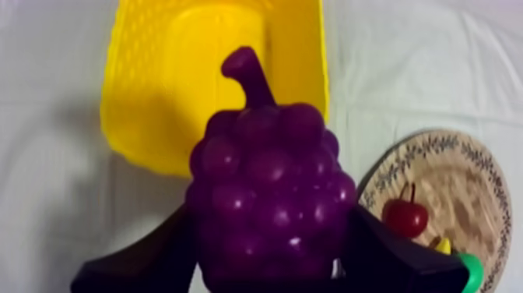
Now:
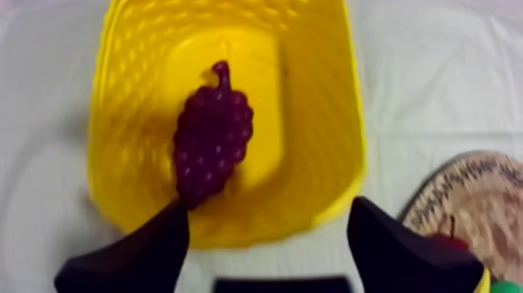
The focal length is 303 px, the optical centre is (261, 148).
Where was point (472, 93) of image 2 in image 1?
[439, 78]
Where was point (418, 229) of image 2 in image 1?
[380, 193]
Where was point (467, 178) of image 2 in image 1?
[429, 152]
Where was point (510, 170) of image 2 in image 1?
[473, 150]
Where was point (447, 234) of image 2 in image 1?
[408, 199]
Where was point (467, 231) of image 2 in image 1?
[429, 202]
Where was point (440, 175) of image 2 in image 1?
[403, 145]
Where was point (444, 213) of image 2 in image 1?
[406, 181]
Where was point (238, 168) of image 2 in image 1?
hidden
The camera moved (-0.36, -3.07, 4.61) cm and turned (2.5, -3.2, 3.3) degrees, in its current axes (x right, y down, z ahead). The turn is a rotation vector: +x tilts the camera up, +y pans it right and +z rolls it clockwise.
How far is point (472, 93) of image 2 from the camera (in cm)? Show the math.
In image 1: (439, 78)
Lens distortion: too large to triangulate
Depth by eye ≈ 32.9 cm
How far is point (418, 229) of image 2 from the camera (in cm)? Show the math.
In image 1: (380, 193)
Lens distortion: too large to triangulate
Depth by eye ≈ 29.0 cm
